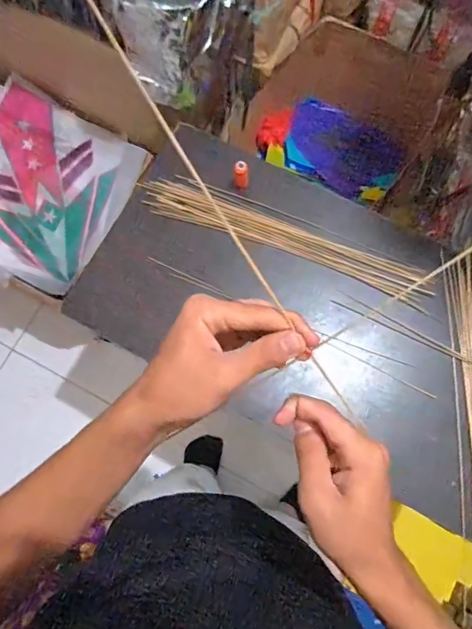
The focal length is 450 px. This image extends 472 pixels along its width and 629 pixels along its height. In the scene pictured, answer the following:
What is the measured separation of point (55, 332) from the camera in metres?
1.517

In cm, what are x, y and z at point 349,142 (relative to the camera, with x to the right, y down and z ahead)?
(38.2, -58.0, 153.0)

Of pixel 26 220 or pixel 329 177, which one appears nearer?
pixel 26 220

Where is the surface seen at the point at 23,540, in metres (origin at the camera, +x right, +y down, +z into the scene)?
(-0.158, 0.169, 0.338)

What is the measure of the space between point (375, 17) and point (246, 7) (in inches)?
30.19

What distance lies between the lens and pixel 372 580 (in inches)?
12.69

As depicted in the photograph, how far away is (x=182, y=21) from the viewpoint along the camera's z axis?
74.4 cm

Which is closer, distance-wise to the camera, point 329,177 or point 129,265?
point 129,265

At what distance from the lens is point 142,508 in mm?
538

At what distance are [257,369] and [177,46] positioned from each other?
691mm

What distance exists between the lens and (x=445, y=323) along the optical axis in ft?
2.338

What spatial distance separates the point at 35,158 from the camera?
107.0 centimetres

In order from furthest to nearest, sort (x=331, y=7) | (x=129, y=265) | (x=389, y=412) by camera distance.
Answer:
(x=331, y=7) → (x=129, y=265) → (x=389, y=412)

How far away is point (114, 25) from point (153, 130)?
0.277m

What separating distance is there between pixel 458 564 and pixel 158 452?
867 millimetres

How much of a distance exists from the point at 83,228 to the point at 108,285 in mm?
356

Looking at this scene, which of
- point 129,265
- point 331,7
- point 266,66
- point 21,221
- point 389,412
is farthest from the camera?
point 331,7

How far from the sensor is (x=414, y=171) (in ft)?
4.461

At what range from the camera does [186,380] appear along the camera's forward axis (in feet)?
1.057

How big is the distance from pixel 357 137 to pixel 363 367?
1082mm

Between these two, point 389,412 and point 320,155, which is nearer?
point 389,412

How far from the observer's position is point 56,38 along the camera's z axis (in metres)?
1.004

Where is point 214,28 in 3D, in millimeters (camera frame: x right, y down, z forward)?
(-39, -509, 805)
